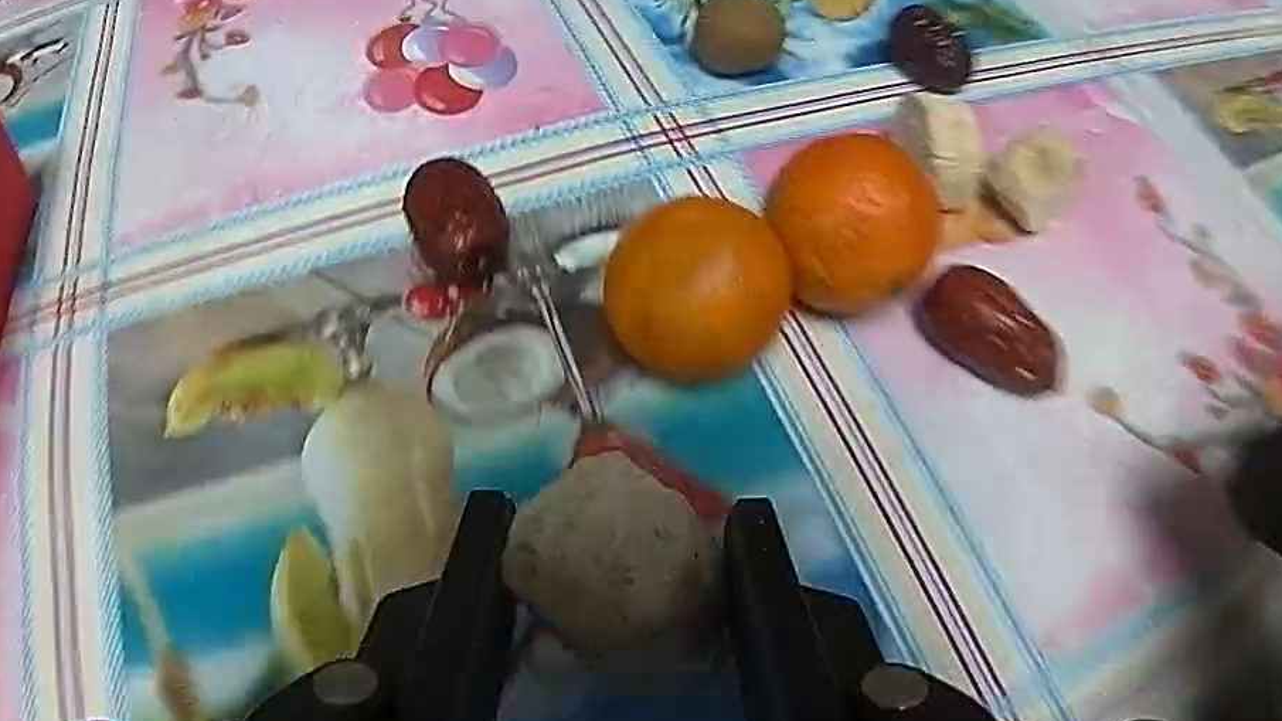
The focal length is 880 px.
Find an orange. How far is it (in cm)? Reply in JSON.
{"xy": [697, 272], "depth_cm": 13.4}
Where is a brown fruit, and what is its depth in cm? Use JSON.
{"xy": [972, 316], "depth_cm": 14.7}
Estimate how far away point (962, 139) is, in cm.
16.5
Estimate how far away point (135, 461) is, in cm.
13.7
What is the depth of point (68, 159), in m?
0.19
